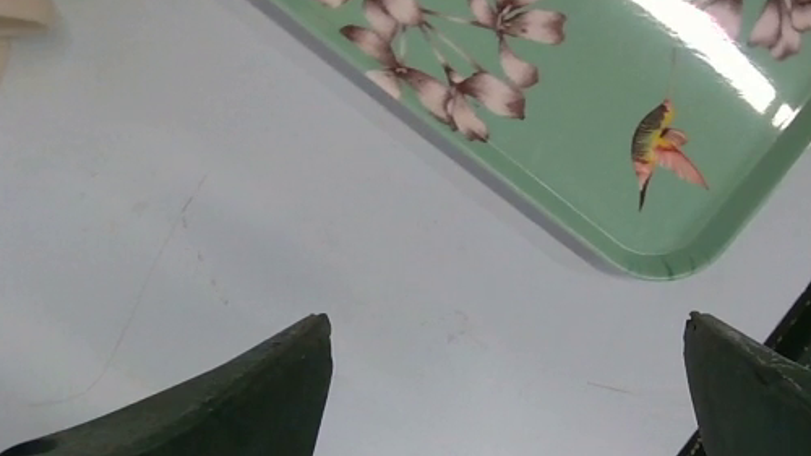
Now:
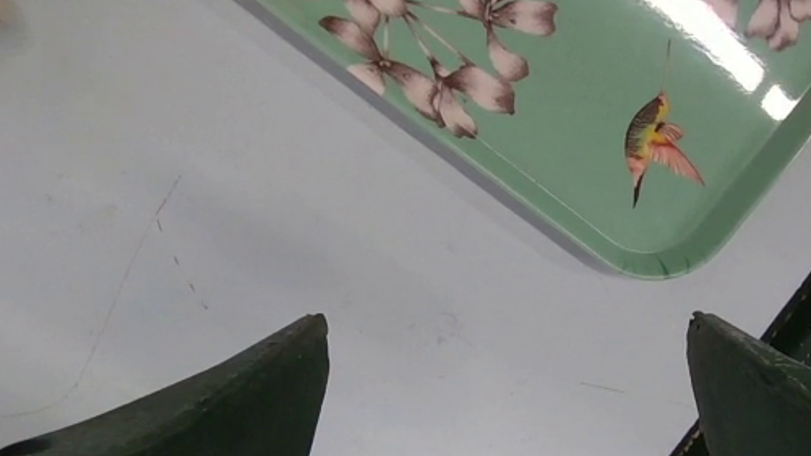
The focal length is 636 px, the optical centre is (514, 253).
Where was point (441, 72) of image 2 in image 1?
[455, 78]
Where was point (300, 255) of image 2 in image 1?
[317, 253]
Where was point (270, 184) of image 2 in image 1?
[290, 184]
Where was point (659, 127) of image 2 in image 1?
[664, 133]
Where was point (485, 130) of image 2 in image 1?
[496, 134]
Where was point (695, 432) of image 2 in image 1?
[700, 435]
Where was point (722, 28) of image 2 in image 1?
[725, 38]
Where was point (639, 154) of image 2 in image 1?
[645, 159]
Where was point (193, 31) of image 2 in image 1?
[222, 39]
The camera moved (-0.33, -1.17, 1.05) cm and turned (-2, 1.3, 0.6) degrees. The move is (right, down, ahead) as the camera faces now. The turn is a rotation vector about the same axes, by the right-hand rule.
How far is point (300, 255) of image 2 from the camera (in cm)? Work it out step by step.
Match in image 1: (317, 253)
Lens distortion: small
Without the rotation = (317, 253) rotated by (2, -1.3, -0.6) degrees = (301, 233)
Shift in y = 233 − 255 = -22 px
Pixels from centre = 233 − 253 = -20 px
Depth = (focal length × move down − pixels from centre × move ahead) / shift = (636 × (-1.17) − (-20) × 1.05) / (-22) = (-744.12 − (-21)) / (-22) = -723.12 / (-22) = 32.9 cm
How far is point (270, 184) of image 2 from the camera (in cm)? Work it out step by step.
Match in image 1: (290, 184)
Lens distortion: small
Without the rotation = (290, 184) rotated by (2, -1.3, -0.6) degrees = (272, 163)
Shift in y = 163 − 184 = -21 px
Pixels from centre = 163 − 253 = -90 px
Depth = (focal length × move down − pixels from centre × move ahead) / shift = (636 × (-1.17) − (-90) × 1.05) / (-21) = (-744.12 − (-94.5)) / (-21) = -649.62 / (-21) = 30.9 cm
